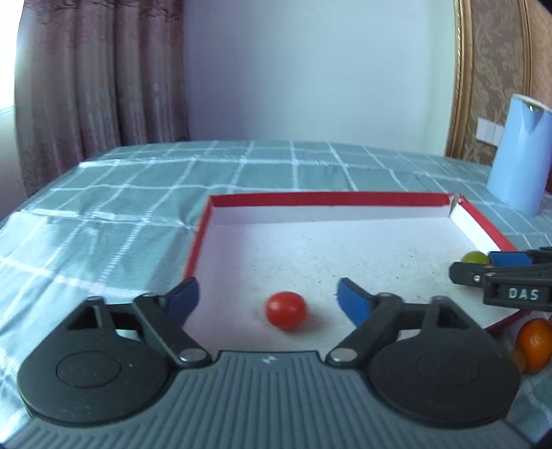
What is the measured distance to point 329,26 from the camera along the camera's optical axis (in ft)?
2.673

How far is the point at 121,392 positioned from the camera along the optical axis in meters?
0.041

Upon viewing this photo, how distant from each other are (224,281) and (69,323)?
141 mm

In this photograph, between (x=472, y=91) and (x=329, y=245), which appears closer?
(x=329, y=245)

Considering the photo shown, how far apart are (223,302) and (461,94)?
104.9cm

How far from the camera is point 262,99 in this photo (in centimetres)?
106.3

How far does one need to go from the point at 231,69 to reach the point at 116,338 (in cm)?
121.1

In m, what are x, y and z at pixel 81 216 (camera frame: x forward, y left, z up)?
(0.283, 0.256, 0.004)

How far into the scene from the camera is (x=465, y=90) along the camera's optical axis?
66.4cm

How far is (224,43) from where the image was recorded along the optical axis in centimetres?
96.6

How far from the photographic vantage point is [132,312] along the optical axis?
8.3 cm

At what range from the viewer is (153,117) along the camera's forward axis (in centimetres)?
102.5

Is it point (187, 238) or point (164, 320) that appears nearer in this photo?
point (164, 320)

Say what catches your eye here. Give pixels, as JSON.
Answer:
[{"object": "orange", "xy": [535, 345]}]

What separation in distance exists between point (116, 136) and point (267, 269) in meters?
0.884

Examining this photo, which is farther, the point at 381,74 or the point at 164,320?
the point at 381,74

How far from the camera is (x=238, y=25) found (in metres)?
0.905

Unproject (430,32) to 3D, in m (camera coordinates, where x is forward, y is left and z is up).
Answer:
(0.674, -0.650, 0.752)
